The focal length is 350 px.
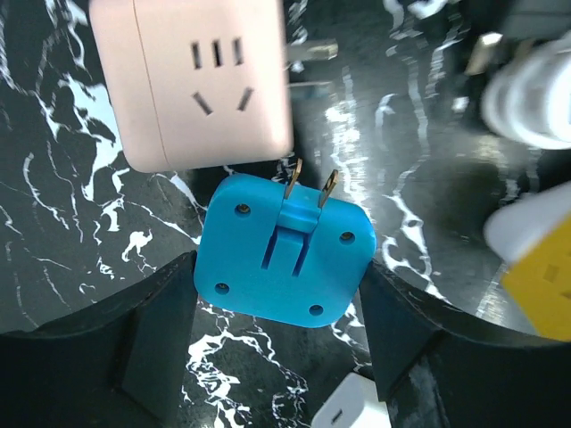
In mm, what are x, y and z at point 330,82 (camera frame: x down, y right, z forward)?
(-64, 21, 165)

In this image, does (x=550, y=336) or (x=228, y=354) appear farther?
(x=228, y=354)

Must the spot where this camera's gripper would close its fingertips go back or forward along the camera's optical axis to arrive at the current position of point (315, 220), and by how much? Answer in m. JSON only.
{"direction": "back", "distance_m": 0.025}

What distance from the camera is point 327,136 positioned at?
0.572ft

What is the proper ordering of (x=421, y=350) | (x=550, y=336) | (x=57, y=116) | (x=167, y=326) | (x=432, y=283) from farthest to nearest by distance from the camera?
(x=432, y=283)
(x=57, y=116)
(x=550, y=336)
(x=167, y=326)
(x=421, y=350)

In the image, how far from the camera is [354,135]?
6.88 inches

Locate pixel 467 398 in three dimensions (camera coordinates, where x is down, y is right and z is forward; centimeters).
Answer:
(3.4, 3.4, 6.4)

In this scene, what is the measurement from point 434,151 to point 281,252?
0.105 meters

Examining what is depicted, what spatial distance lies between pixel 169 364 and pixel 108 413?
0.035 meters

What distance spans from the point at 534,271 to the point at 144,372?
0.168 meters

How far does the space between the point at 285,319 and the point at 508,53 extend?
0.526 ft

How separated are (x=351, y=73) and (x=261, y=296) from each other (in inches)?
4.36

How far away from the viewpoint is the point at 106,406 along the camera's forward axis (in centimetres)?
7.1

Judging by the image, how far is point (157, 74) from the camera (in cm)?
10.6

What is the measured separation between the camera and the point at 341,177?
182mm

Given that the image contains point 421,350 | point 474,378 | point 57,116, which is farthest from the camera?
point 57,116

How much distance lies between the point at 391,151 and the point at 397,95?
0.027 metres

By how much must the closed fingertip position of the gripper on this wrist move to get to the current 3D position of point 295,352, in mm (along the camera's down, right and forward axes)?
(67, 8, 71)

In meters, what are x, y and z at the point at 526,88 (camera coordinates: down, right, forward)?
(-0.055, 0.102, 0.146)

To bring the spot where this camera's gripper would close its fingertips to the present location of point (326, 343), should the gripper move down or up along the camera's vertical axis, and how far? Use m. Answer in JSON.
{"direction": "down", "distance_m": 0.061}

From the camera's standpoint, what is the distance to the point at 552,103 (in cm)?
13.3

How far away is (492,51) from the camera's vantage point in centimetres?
15.6

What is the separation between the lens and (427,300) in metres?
0.095

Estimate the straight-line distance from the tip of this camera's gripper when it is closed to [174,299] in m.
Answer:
0.051

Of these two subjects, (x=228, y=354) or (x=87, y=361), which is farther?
(x=228, y=354)

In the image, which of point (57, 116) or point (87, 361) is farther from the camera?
point (57, 116)

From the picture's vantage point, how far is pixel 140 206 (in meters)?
0.180
